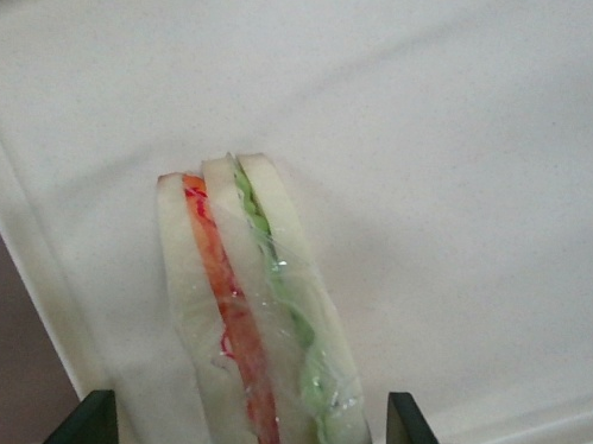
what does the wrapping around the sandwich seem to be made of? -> thin clear plastic
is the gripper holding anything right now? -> no, it doesn't look like it's holding anything, the fingers are open on either side of the sandwich.
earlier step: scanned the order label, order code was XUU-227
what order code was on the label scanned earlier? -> the order code was XUU-227.
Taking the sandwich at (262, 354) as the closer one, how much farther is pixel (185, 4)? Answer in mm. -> 45 millimetres
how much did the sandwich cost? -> can't tell from the photo
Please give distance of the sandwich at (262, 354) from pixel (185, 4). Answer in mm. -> 138 millimetres
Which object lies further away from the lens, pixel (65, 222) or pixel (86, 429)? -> pixel (65, 222)
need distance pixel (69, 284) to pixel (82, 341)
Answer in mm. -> 27 millimetres
